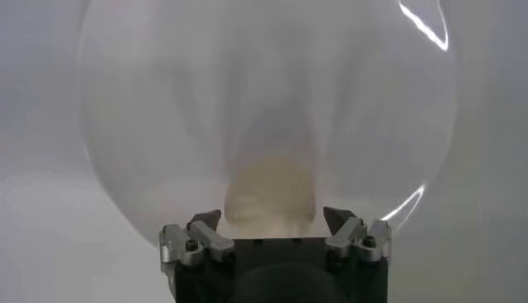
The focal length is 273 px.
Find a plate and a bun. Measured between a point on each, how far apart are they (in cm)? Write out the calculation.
Plate: pixel (165, 124), depth ~ 23.3 cm
Bun: pixel (271, 196), depth ~ 24.9 cm
Gap in the image plane ~ 11.1 cm
Depth gap = 24.9 - 23.3 = 1.6 cm
Total distance = sqrt(gap in the image plane**2 + depth gap**2) = sqrt(11.1**2 + 1.6**2) = 11.2 cm
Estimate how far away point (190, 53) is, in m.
0.230
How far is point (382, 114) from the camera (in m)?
0.252
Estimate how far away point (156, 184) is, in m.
0.233
